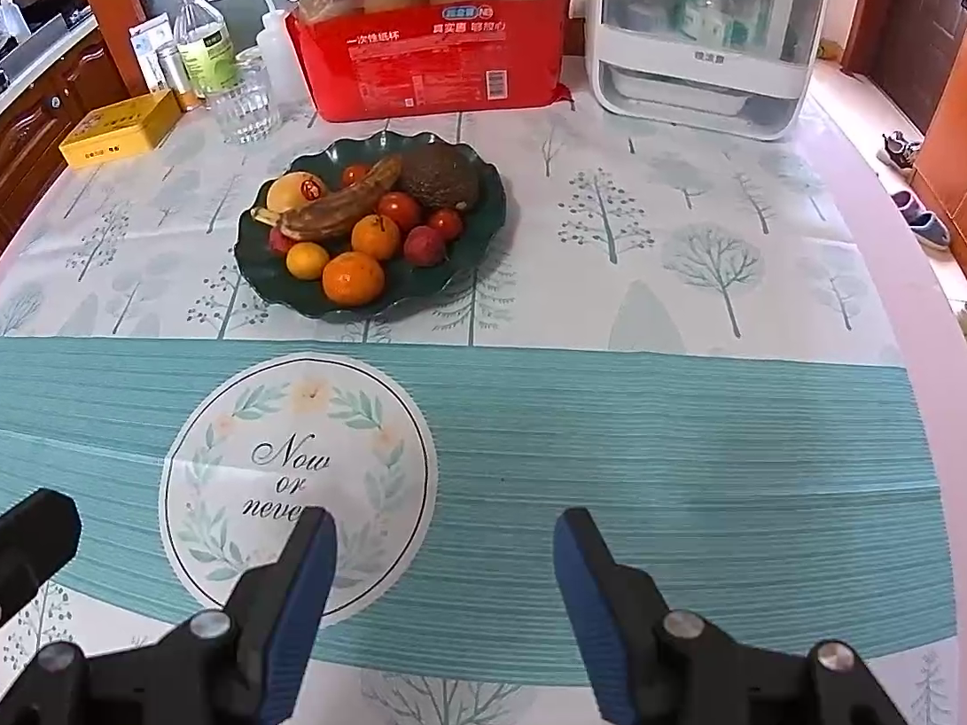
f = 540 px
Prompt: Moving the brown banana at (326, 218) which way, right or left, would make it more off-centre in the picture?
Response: left

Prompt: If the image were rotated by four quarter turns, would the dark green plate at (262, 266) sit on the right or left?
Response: left

